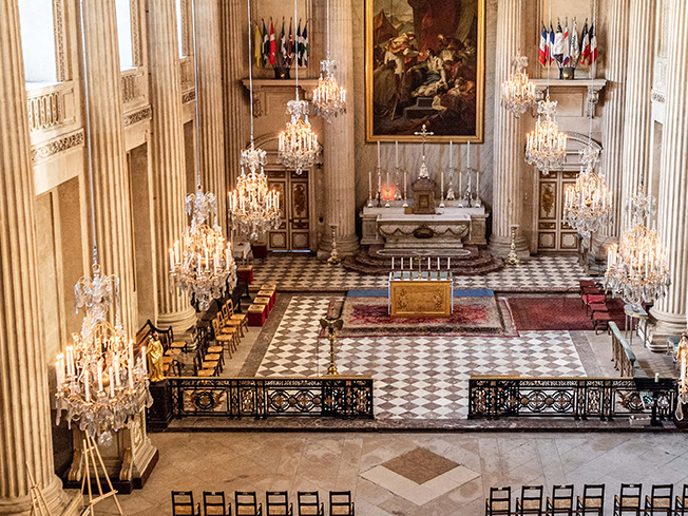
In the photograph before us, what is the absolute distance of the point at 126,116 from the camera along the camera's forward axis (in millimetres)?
14705

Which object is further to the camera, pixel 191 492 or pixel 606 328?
pixel 606 328

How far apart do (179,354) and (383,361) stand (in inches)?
142

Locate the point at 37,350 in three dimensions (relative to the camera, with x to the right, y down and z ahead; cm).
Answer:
(-336, 100, 1087)

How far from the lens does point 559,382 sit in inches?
555

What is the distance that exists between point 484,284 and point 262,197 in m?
8.33

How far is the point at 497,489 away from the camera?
11.1 metres

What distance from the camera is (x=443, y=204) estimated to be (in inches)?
913

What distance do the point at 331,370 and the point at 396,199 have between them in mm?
8868

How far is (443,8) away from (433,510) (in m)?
13.6

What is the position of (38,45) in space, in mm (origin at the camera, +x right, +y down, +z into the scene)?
(-3897, -2718, 12297)

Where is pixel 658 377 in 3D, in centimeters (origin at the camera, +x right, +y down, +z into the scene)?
(490, 185, 1478)

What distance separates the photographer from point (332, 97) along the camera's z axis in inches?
791

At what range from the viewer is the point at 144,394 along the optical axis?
8.84 metres

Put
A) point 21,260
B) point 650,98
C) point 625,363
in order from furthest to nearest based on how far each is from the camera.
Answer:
point 650,98 → point 625,363 → point 21,260

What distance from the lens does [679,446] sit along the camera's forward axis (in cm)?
1347

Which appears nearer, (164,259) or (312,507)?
(312,507)

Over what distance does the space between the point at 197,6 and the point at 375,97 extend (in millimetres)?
5696

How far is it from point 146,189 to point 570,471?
816 cm

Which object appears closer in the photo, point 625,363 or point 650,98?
point 625,363

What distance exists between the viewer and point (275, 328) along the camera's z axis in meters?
19.0

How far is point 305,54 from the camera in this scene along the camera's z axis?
22.3 meters

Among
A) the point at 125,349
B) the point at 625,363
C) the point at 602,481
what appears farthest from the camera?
the point at 625,363
